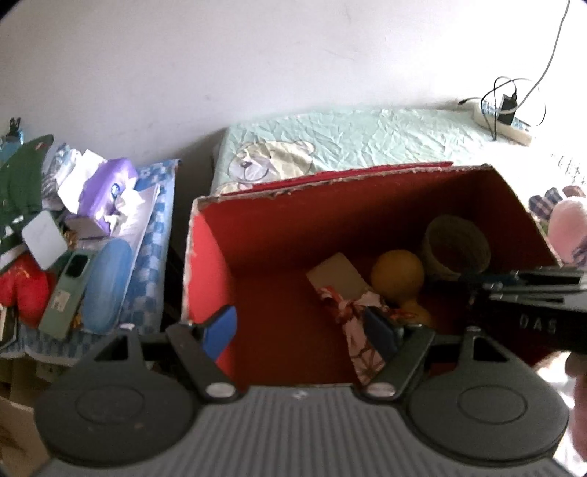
**Question:** Tell me the distance between the camera and the spot at (170, 174). Use a full sentence.
**Answer:** The z-distance from the camera to the spot at (170, 174) is 476 millimeters.

**Question:** Tell me the distance between the camera and the spot at (83, 172). Use a full sentence.
**Answer:** The z-distance from the camera to the spot at (83, 172) is 380 millimeters.

**Question:** Tell me the distance between the camera and the spot at (244, 213). Use a full sentence.
**Answer:** The z-distance from the camera to the spot at (244, 213) is 231 millimeters.

